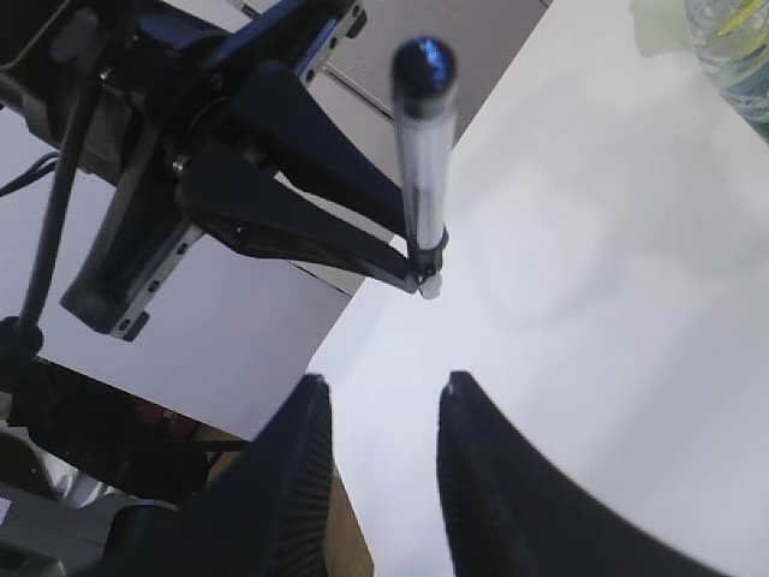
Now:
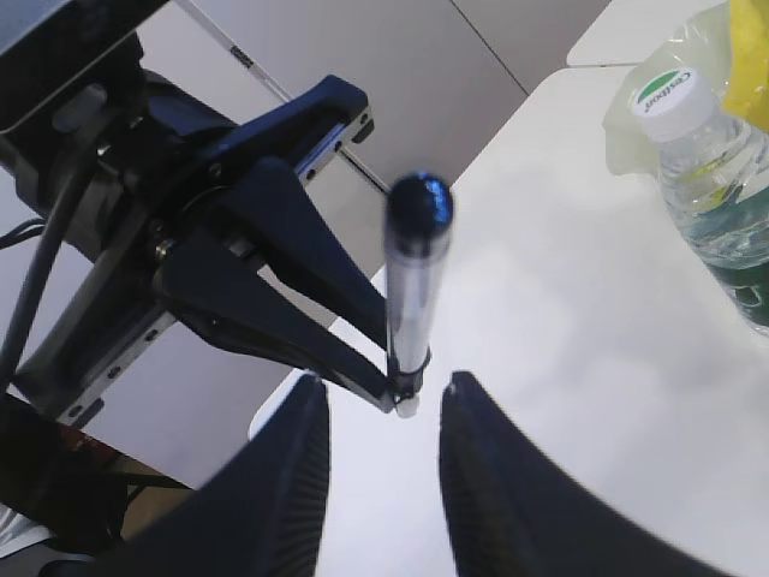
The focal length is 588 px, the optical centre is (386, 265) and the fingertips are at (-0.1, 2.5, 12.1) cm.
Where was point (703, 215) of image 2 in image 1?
[744, 66]
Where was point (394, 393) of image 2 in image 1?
[417, 273]
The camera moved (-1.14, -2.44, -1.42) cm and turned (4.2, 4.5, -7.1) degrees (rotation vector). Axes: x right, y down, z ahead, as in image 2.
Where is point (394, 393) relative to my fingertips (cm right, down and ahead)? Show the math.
In image 1: (417, 273)
Lens distortion: small
Corrected for the turn = (417, 273) rotated by (-4.2, -4.5, 7.1) degrees = (367, 317)
Shift in y = 317 - 393 = -76 px
Pixels from centre = 317 - 265 = 52 px
Depth = (focal length * move down - pixels from centre * move ahead) / shift = (588 * (-2.44) - 52 * (-1.42)) / (-76) = (-1434.72 - (-73.84)) / (-76) = -1360.88 / (-76) = 17.9 cm
Right of the camera = (x - centre x) * depth / focal length = (394 - 386) * 17.9 / 588 = 0.2 cm
Down from the camera = (y - centre y) * depth / focal length = (393 - 265) * 17.9 / 588 = 3.9 cm
Offset = (right, down, depth) - fingertips = (0.2, 3.9, 17.9) - (-0.1, 2.5, 12.1) = (0.3, 1.4, 5.8) cm
Would the fingertips close on that exact spot? no
